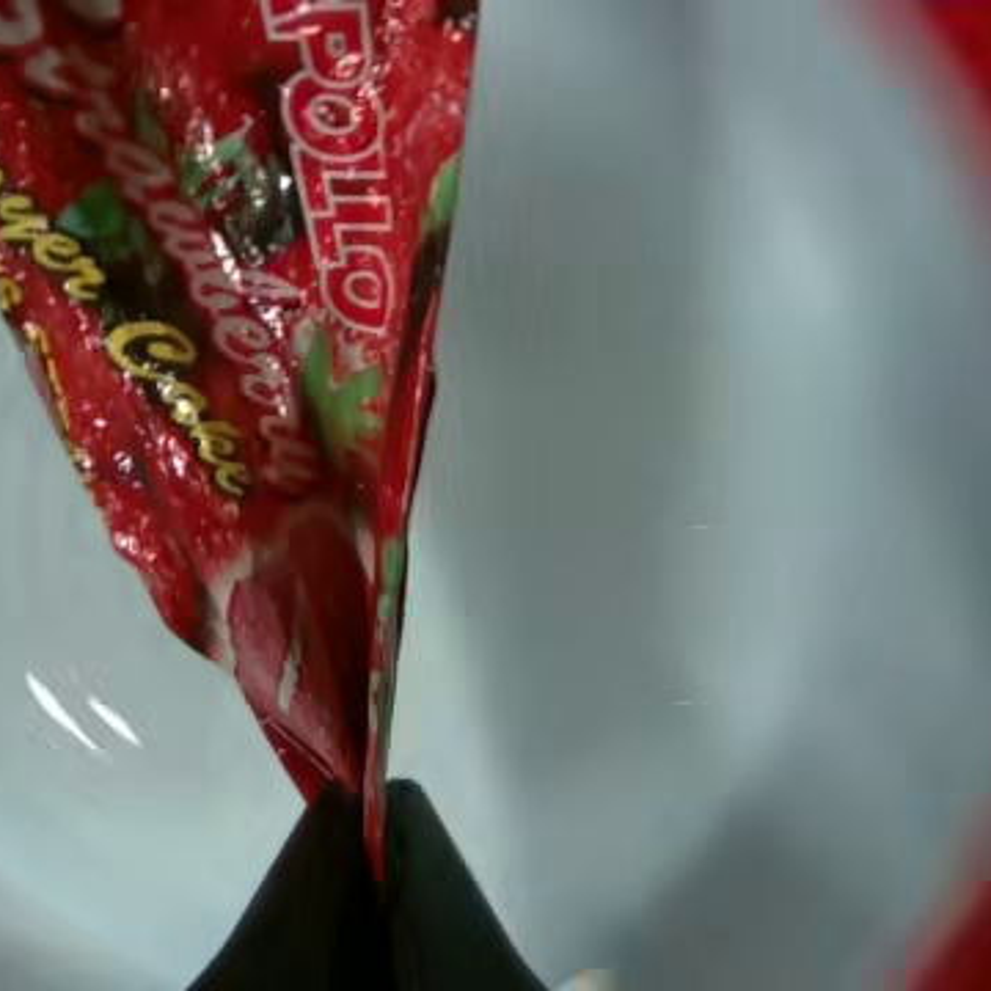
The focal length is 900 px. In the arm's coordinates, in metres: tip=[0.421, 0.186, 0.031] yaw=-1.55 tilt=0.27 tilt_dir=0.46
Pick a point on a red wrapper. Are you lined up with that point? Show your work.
Red wrapper: pixel (185, 152)
Going straight down, the gripper lands at: (393, 708)
Gap right in the picture ~ -0.015 m
Gap up in the picture ~ 0.066 m
Picture right, in the arm's axes = (cos(yaw), sin(yaw)) = (cos(-1.55), sin(-1.55)) = (0.021, -1.000)
Picture up, in the arm's axes = (-sin(yaw), cos(yaw)) = (1.000, 0.021)
Move = gap right * picture right + gap up * picture up = -0.015 * (0.021, -1.000) + 0.066 * (1.000, 0.021) = (0.066, 0.016) m
Target = tip + move = (0.421, 0.186) + (0.066, 0.016) = (0.487, 0.202) m
Distance to move = sqrt(0.066**2 + 0.016**2) = 0.068 m
Lined up (within 0.02 m)? 0.068 >= 0.02, so no
